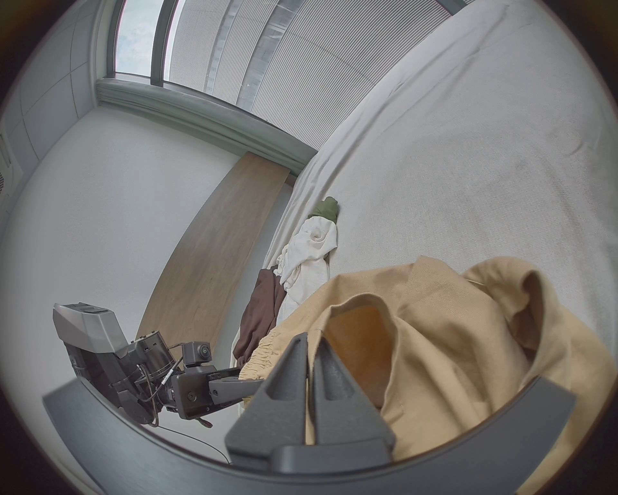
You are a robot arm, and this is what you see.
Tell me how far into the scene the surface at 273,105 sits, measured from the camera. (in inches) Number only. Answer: 37.5
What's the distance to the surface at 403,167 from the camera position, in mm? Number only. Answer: 226
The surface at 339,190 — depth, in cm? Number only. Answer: 41.7
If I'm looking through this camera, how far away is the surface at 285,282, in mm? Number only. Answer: 375
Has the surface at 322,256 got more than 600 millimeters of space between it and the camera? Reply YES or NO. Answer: NO.
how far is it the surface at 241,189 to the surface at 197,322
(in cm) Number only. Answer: 83.3
